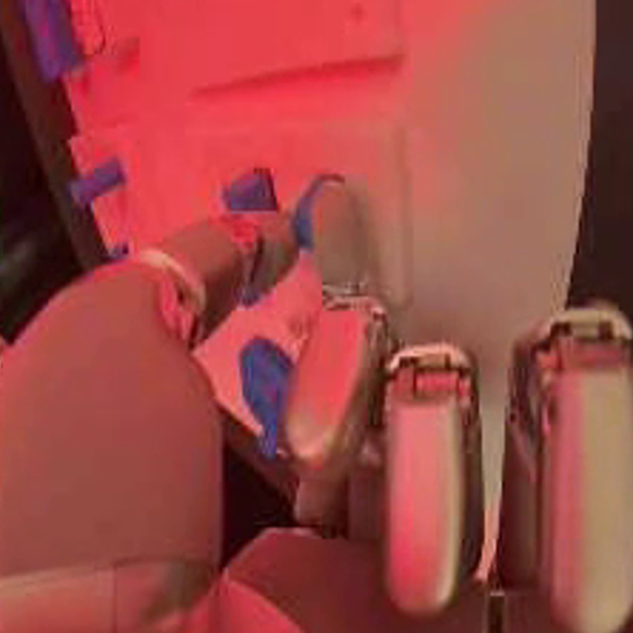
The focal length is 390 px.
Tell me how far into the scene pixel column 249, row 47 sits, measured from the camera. 126 mm
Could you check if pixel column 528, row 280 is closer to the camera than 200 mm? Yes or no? Yes
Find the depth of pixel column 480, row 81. 90 mm
